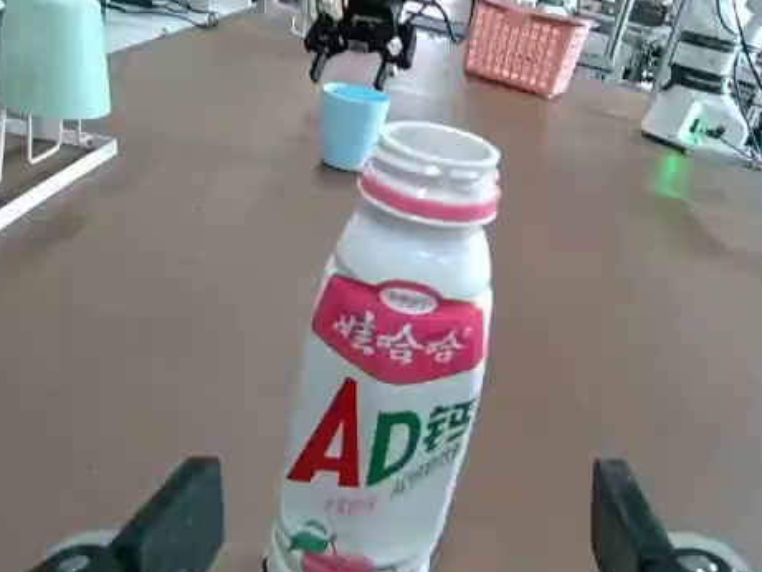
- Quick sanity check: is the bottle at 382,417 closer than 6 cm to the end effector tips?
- Yes
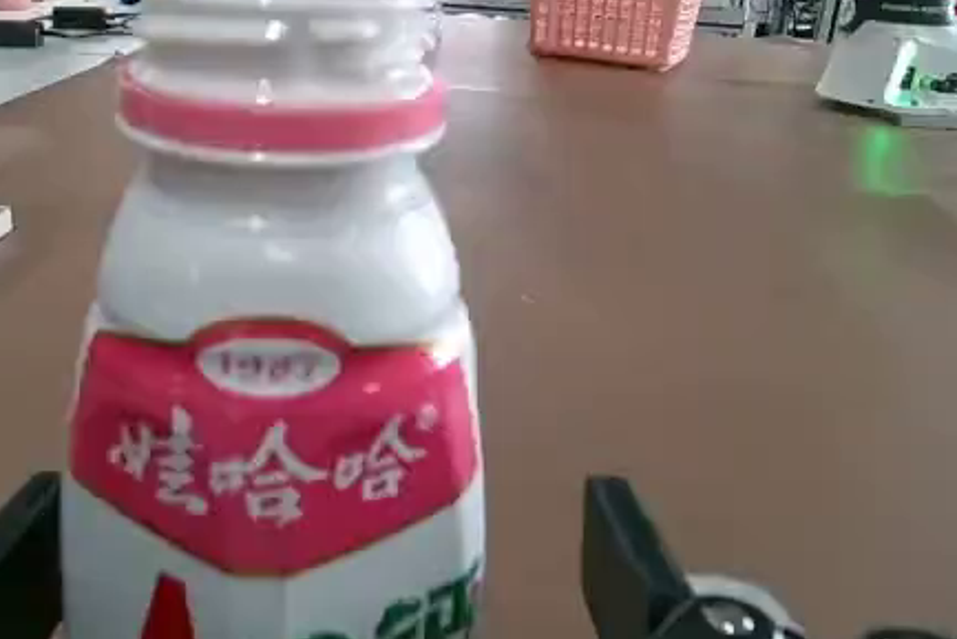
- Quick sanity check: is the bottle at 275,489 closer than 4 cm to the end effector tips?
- No
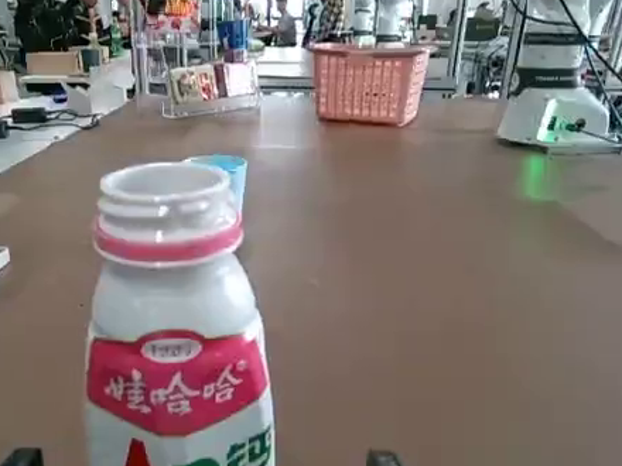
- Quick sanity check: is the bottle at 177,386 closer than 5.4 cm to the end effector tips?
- Yes
